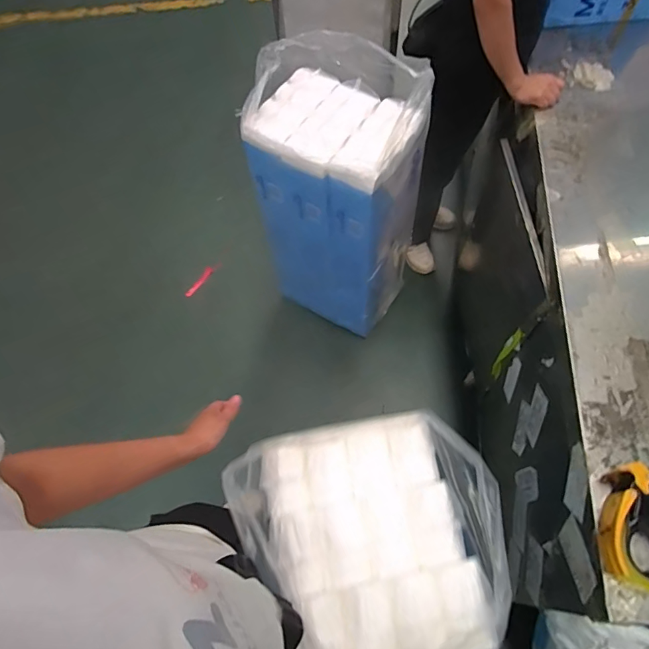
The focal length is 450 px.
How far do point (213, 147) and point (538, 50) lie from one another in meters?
1.51

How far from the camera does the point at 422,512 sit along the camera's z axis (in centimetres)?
72.6

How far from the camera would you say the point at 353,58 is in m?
1.22

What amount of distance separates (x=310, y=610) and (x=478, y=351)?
112.7 centimetres

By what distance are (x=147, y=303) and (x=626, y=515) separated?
1.74 m

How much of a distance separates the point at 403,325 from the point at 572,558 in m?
1.10

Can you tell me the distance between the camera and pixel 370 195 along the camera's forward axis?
110.6 centimetres

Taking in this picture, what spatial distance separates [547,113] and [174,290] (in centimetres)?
142.7

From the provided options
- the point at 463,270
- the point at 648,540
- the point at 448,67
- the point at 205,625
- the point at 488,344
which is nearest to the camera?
the point at 205,625

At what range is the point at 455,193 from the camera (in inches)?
72.58

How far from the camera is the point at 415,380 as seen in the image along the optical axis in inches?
63.71

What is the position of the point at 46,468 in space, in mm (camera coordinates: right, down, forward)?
(-292, 154, 500)

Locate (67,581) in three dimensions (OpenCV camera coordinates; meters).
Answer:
(-0.144, 0.147, 0.262)

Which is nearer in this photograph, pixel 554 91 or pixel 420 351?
pixel 554 91

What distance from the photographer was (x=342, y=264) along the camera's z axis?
140.3 cm

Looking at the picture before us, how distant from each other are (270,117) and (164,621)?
1.13 metres

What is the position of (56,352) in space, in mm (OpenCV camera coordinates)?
(-1005, 111, 1806)

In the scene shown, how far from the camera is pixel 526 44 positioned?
1167 mm

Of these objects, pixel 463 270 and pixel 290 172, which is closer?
pixel 290 172

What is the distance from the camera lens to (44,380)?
1761 millimetres

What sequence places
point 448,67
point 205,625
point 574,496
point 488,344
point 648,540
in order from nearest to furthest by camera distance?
point 205,625 < point 648,540 < point 574,496 < point 448,67 < point 488,344

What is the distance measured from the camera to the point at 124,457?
57.1cm

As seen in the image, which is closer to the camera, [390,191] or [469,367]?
[390,191]
